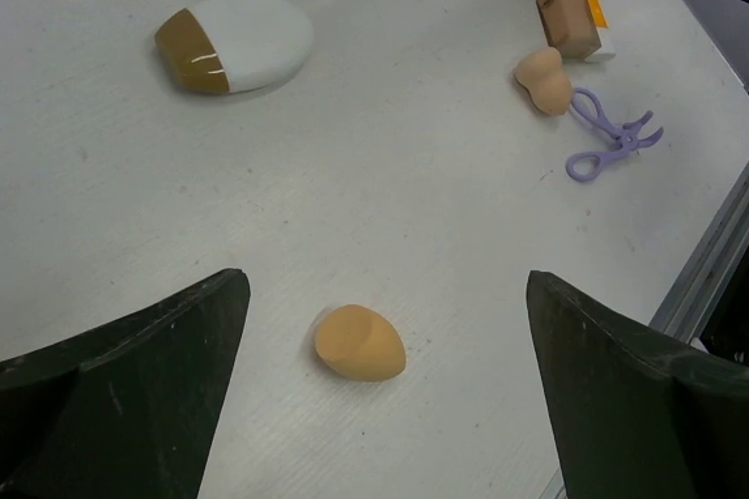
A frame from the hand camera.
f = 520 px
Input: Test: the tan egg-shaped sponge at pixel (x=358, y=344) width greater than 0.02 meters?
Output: yes
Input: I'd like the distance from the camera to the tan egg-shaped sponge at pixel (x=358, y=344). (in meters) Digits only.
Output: 0.282
